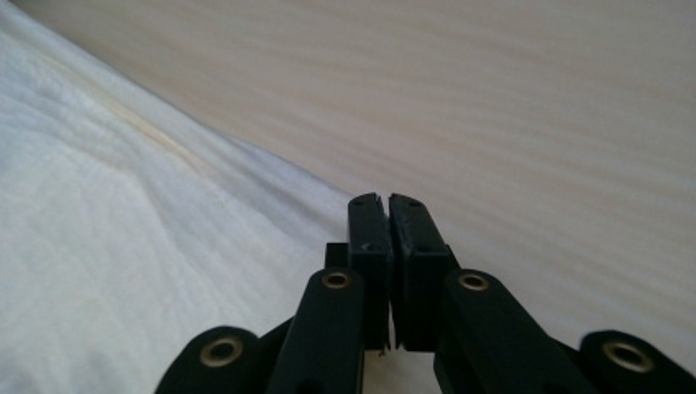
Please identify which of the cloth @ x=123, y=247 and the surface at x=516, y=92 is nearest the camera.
The cloth @ x=123, y=247
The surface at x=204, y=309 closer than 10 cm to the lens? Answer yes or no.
No
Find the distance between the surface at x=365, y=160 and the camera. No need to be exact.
18 cm
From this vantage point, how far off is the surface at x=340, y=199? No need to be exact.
17 cm
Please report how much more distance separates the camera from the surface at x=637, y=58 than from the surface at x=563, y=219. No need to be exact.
5 cm
